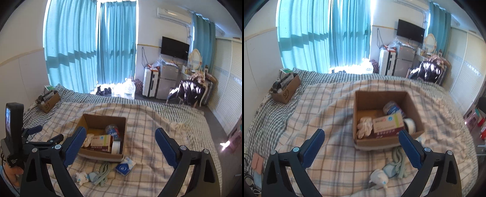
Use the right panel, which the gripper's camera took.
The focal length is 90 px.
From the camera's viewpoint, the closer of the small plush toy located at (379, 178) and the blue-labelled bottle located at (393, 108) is the small plush toy.
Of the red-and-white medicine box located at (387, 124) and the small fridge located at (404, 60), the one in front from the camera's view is the red-and-white medicine box.
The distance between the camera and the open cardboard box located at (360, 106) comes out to 39 centimetres.
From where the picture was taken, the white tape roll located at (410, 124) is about 27 centimetres away.
